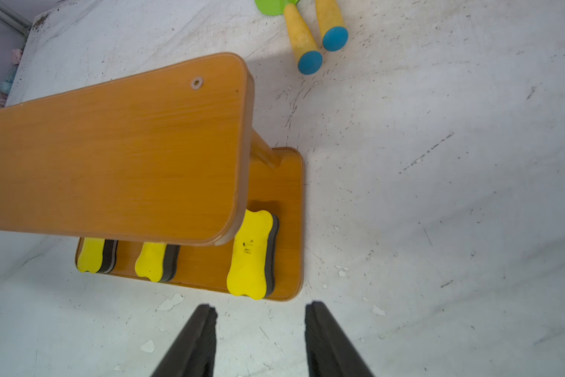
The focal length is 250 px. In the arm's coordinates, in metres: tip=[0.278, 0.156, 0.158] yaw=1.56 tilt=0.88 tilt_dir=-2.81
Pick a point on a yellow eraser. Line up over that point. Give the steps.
Yellow eraser: at (250, 277)
Going straight down, the gripper lands at: (320, 291)
Gap right in the image ~ -0.054 m
Gap up in the image ~ 0.010 m
Image right, in the arm's axes = (cos(yaw), sin(yaw)) = (cos(1.56), sin(1.56)) = (0.011, 1.000)
Image up, in the arm's axes = (-sin(yaw), cos(yaw)) = (-1.000, 0.011)
Move = gap right * image right + gap up * image up = -0.054 * (0.011, 1.000) + 0.010 * (-1.000, 0.011) = (-0.011, -0.054) m
New position = tip + move = (0.278, 0.156) + (-0.011, -0.054) = (0.267, 0.102) m
Distance to move = sqrt((-0.011)**2 + (-0.054)**2) = 0.055 m
Lined up before the move (within 0.02 m)? 0.055 >= 0.02, so no
